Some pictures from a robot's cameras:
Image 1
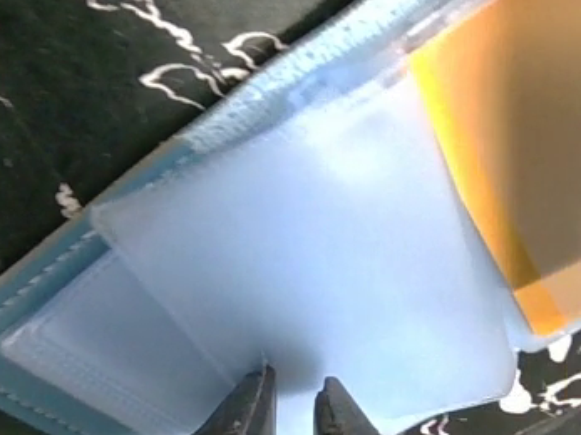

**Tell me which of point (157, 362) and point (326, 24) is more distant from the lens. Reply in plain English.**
Point (157, 362).

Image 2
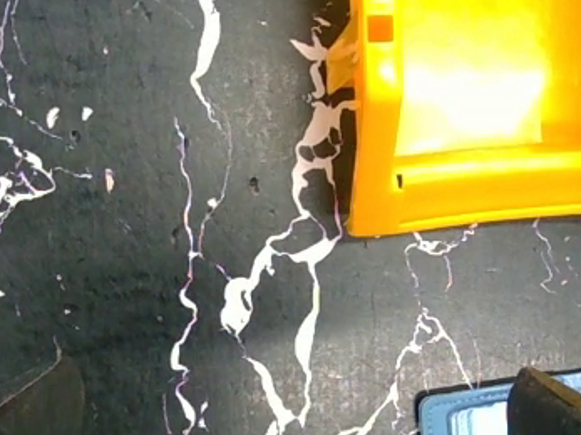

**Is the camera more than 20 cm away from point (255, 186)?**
yes

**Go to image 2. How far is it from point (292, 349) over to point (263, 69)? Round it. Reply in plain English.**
They're about 10 cm apart.

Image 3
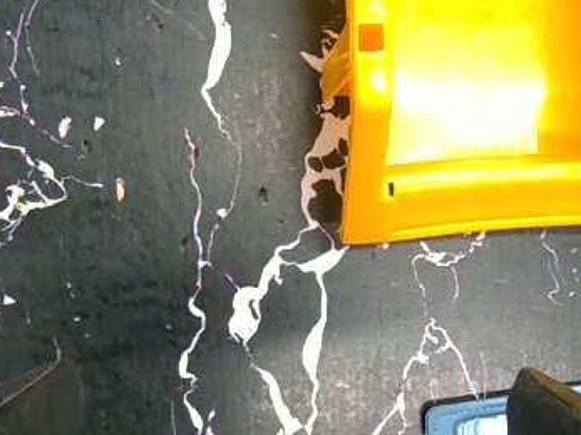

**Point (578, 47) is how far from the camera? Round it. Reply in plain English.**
It's roughly 27 cm from the lens.

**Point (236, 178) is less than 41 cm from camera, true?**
yes

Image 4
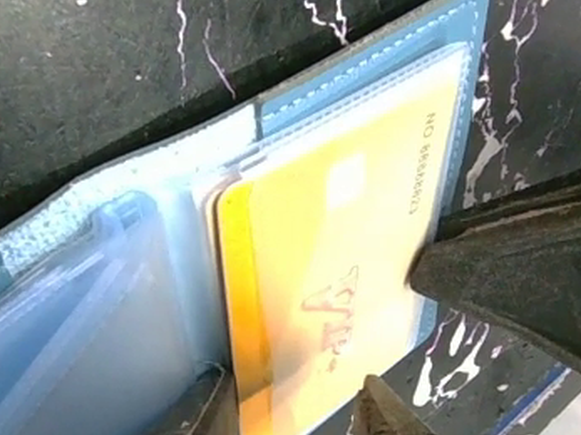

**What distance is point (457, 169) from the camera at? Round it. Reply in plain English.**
17 cm or so.

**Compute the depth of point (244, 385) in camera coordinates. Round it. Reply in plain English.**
15 cm from the camera.

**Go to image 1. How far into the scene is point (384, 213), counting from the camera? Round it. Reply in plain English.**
12 cm, roughly.

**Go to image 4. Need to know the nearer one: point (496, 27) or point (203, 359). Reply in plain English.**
Point (203, 359) is in front.

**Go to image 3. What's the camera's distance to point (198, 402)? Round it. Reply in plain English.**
I'd estimate 27 cm.

